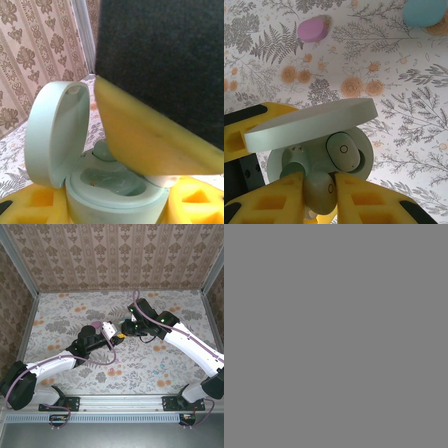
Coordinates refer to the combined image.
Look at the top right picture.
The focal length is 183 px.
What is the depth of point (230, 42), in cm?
49.6
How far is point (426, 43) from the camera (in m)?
0.291
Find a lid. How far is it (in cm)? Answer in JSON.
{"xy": [311, 123], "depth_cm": 6.3}
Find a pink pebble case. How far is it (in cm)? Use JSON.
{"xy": [312, 29], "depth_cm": 35.6}
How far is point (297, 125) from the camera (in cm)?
6.3
